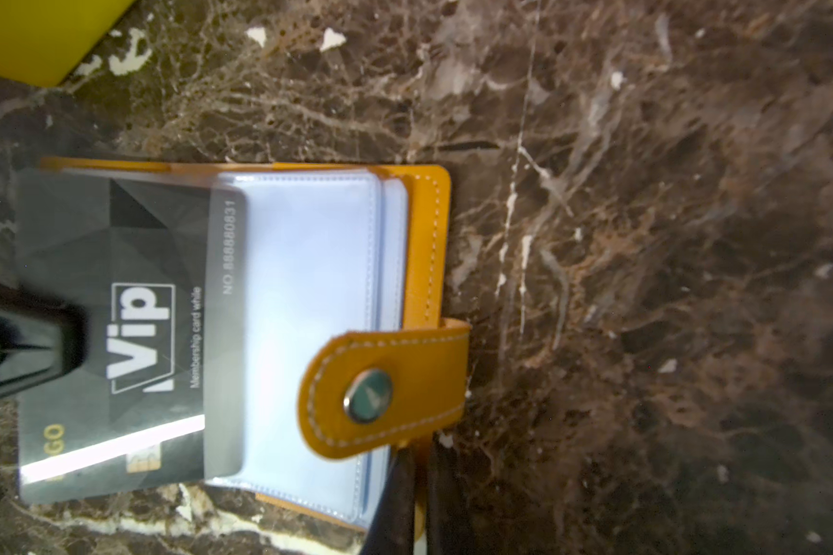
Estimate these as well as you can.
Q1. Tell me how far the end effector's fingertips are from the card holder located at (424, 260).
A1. roughly 5.6 centimeters

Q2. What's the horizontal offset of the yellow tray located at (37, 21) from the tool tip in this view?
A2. left 12.5 centimeters

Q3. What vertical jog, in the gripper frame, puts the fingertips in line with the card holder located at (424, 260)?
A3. up 5.2 centimeters

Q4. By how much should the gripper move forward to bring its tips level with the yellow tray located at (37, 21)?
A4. roughly 7.2 centimeters

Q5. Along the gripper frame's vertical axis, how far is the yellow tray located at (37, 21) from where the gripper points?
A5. up 11.1 centimeters

